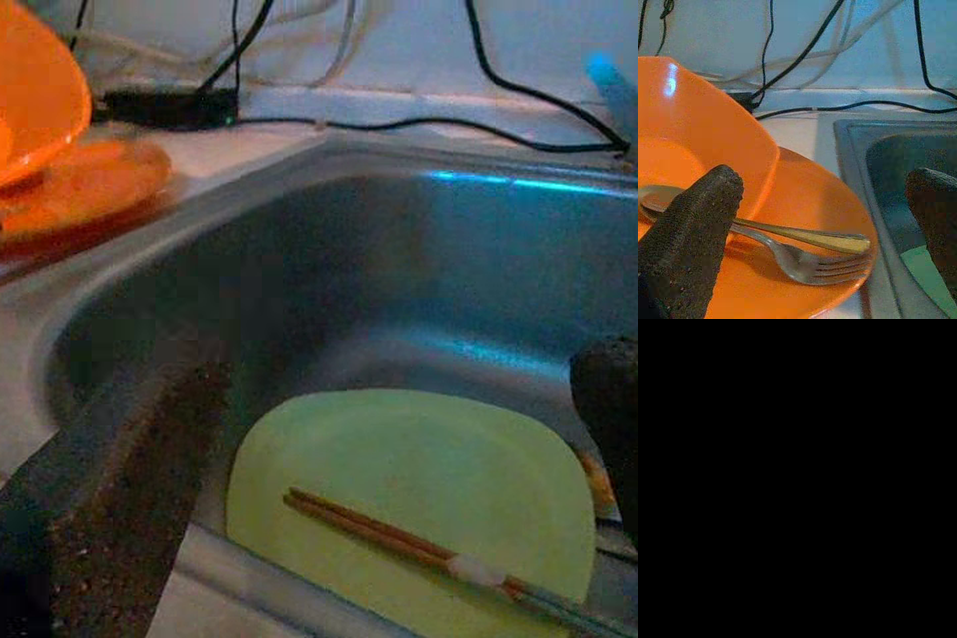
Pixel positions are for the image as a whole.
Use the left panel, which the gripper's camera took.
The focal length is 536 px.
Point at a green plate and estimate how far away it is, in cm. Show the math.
Pixel: (422, 492)
Endpoints: (233, 463), (594, 556)
Span in pixels = √((594 - 233)² + (556 - 463)²) = 373 px
Actual span ≈ 22.7 cm
Distance from the camera = focal length · actual span / span in pixels = 536 · 22.7 / 373 = 32.6 cm
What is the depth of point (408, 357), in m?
0.464
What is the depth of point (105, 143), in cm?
40.1
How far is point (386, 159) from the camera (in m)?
0.444
